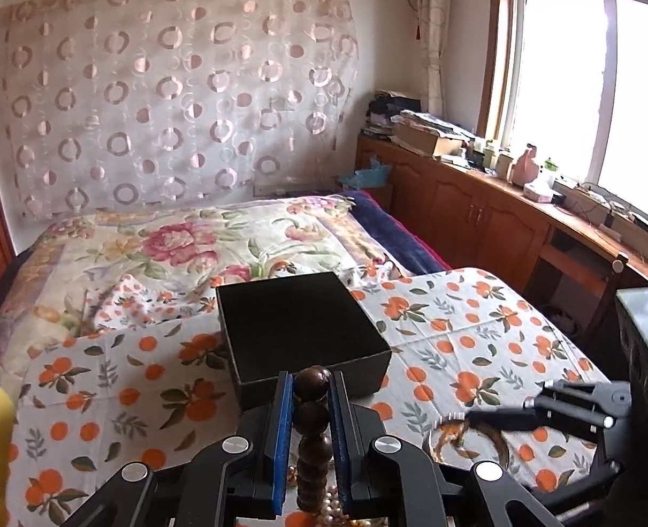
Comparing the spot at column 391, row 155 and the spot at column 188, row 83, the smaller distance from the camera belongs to the spot at column 188, row 83.
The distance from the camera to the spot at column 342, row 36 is 184 centimetres.
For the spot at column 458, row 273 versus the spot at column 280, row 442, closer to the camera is the spot at column 280, row 442.
